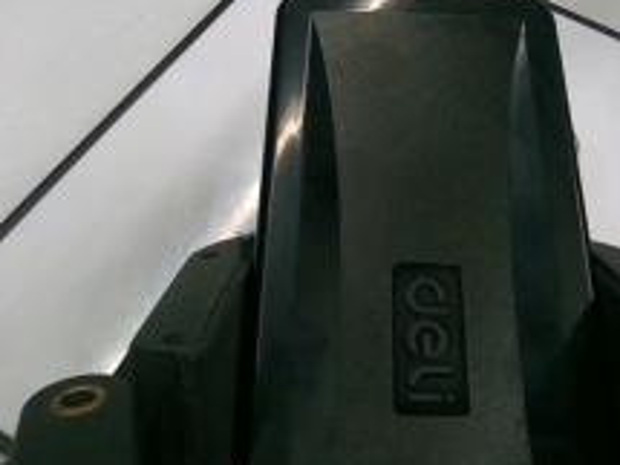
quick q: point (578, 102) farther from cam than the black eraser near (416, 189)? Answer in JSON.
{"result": true}

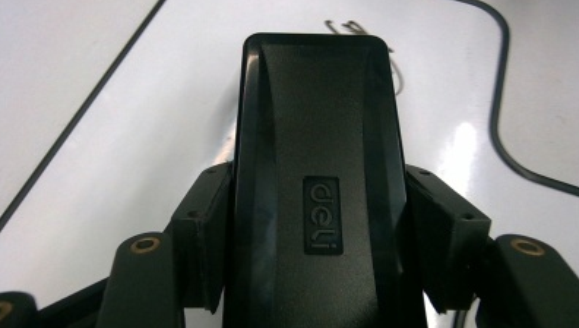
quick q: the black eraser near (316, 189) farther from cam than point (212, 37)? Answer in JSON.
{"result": false}

